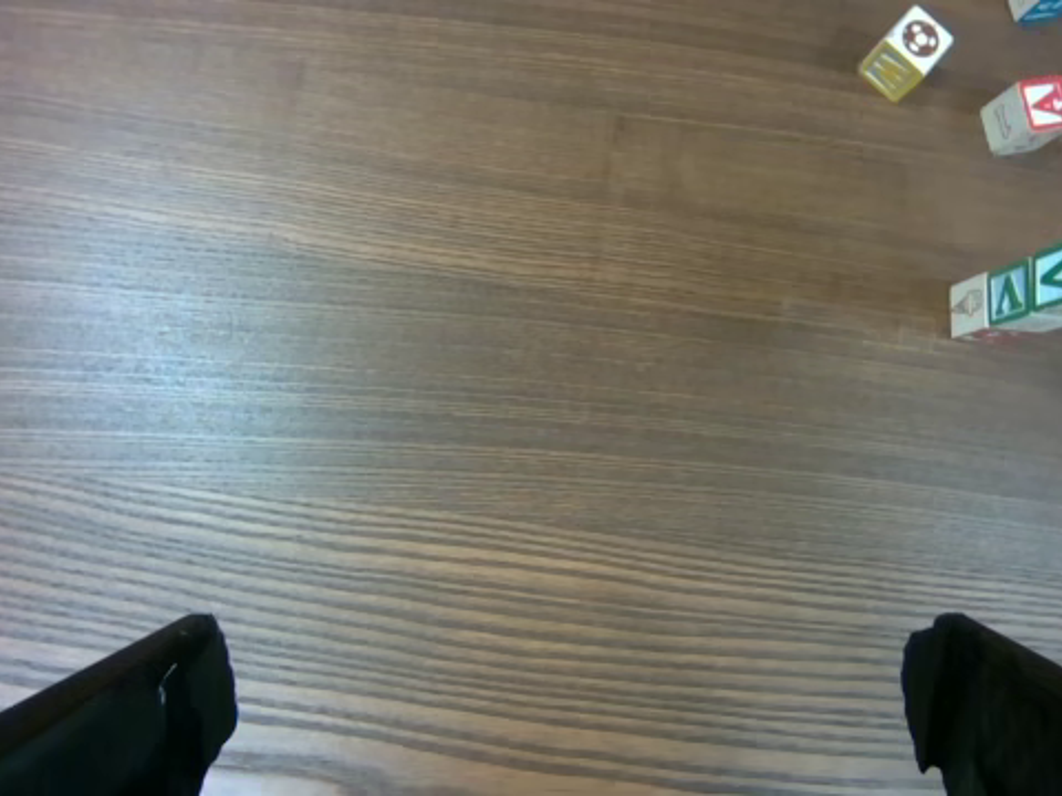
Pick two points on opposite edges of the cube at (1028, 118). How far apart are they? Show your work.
Physical size ≈ 3.8 cm
Endpoints: (1017, 84), (1038, 147)
Apparent size = √((1038 − 1017)² + (147 − 84)²) = 66 px
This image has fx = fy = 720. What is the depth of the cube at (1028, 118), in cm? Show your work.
Depth = focal length × physical size ÷ apparent size = 720 × 3.8 ÷ 66 = 41.5 cm
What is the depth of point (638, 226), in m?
0.383
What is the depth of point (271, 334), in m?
0.350
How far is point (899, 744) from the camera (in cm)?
36.7
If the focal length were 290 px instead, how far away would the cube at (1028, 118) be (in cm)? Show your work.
Depth = focal length × physical size ÷ apparent size = 290 × 3.8 ÷ 66 = 16.7 cm
